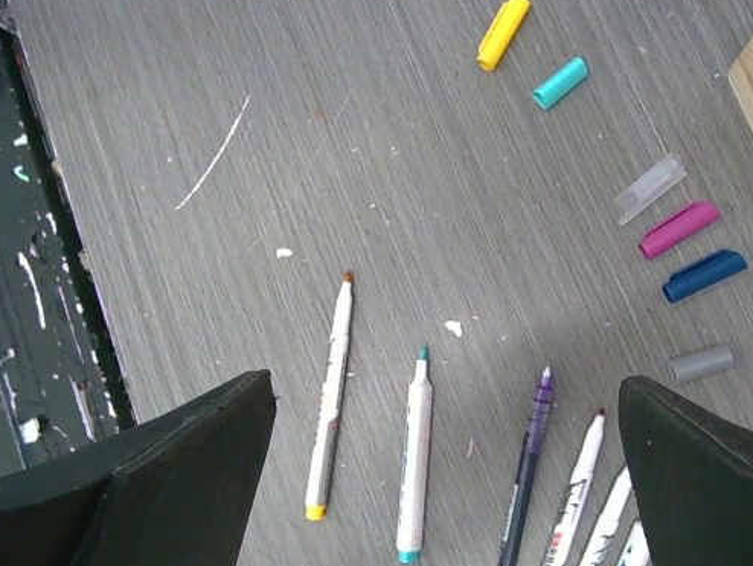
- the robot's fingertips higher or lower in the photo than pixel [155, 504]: higher
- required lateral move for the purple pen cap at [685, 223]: right
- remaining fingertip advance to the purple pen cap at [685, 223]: 152 millimeters
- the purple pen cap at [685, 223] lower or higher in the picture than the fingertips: higher
